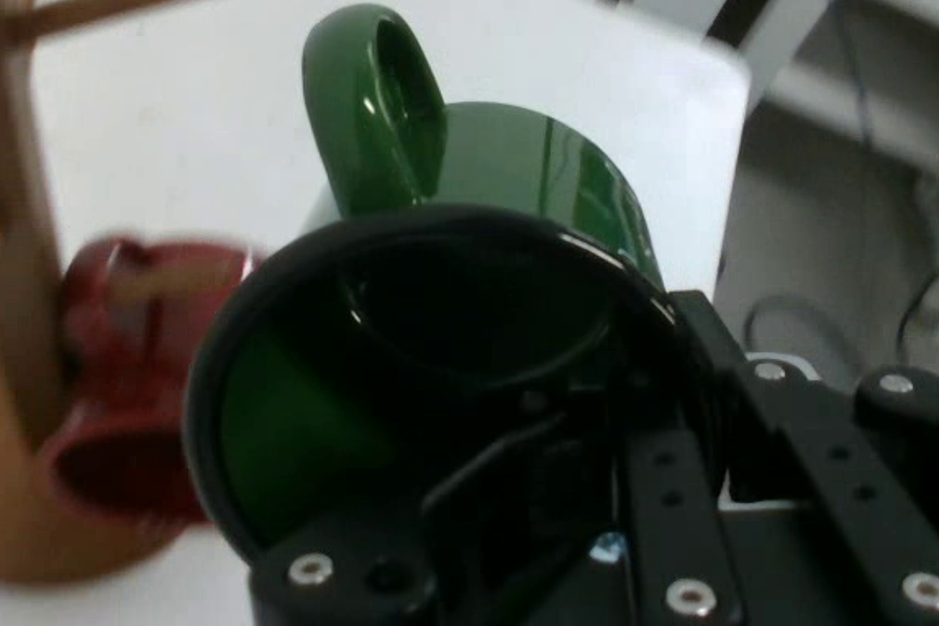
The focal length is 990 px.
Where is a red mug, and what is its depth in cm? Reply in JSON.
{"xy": [140, 305], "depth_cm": 33.4}
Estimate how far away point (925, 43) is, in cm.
146.3
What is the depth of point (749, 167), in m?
1.491
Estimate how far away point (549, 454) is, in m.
0.141
